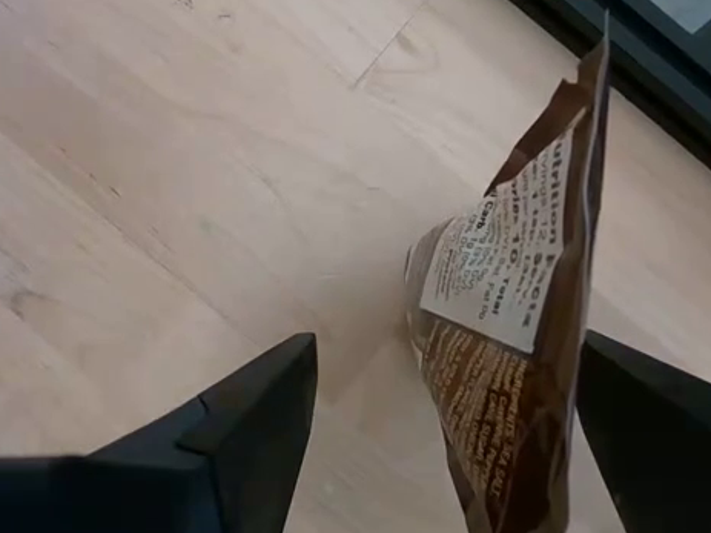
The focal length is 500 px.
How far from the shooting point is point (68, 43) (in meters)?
0.189

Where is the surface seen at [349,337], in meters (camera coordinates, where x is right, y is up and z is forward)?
(-0.002, -0.025, 0.179)

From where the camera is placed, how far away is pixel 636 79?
0.561 feet

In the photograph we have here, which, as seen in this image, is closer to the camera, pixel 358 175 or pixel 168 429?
pixel 168 429

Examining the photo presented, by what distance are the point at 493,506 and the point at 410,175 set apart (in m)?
0.127

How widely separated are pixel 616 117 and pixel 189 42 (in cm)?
15.8

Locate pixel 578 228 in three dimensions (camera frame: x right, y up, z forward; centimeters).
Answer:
(3.1, 0.5, 6.7)

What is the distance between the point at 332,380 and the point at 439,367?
0.079 m

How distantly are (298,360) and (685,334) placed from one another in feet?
0.503

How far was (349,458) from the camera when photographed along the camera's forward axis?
17.8 cm

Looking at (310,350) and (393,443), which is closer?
(310,350)

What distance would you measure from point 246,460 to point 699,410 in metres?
0.064

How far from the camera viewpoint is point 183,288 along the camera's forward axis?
183 mm

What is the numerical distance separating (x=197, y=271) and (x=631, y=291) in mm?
157

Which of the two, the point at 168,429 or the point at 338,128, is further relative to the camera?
the point at 338,128

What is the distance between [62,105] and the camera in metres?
0.188

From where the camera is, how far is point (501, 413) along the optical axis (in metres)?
0.077

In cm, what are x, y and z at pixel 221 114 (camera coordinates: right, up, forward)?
(-4.8, 5.5, 18.4)

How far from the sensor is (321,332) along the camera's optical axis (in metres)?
0.180

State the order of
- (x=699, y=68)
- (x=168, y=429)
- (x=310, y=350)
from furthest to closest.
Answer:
(x=699, y=68)
(x=310, y=350)
(x=168, y=429)

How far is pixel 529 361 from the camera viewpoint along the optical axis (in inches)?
2.86

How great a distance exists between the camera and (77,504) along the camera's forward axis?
3.9 cm

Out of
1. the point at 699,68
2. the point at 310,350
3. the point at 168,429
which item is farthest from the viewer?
the point at 699,68
